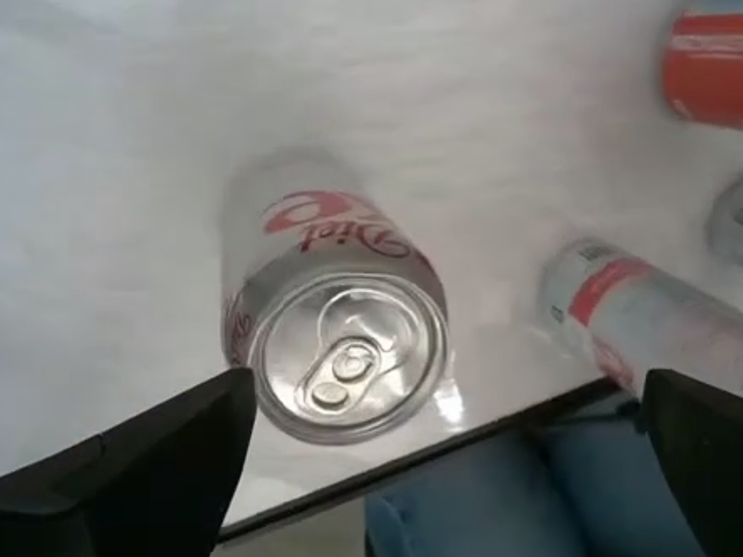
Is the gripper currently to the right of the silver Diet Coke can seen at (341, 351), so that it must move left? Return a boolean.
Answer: True
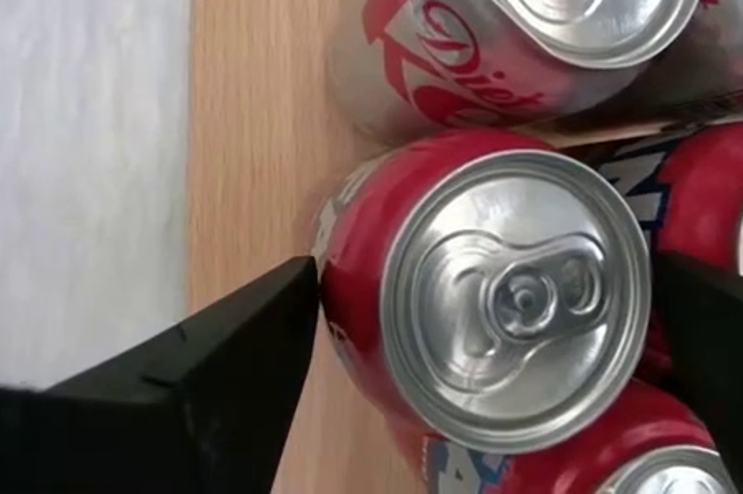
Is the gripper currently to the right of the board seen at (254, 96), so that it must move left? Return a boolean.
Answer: True
